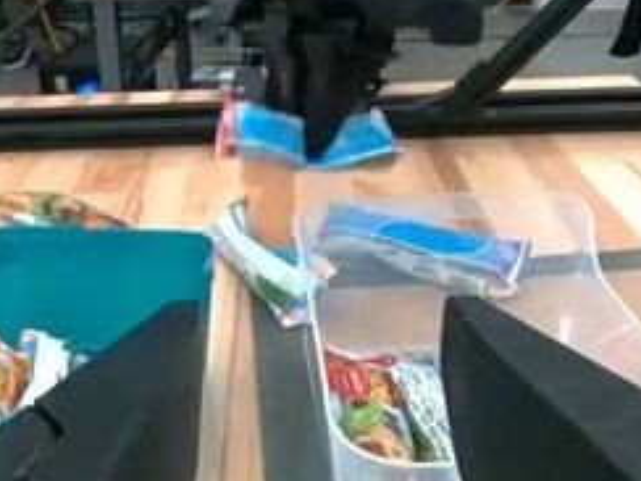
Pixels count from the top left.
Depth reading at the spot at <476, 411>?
Around 9.4 cm.

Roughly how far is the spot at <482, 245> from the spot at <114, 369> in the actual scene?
My estimate is 43.9 cm.

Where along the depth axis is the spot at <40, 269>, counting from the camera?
It's roughly 43.2 cm from the lens.

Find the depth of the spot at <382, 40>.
I'd say 46.2 cm.

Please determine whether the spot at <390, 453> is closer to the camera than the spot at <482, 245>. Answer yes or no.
yes

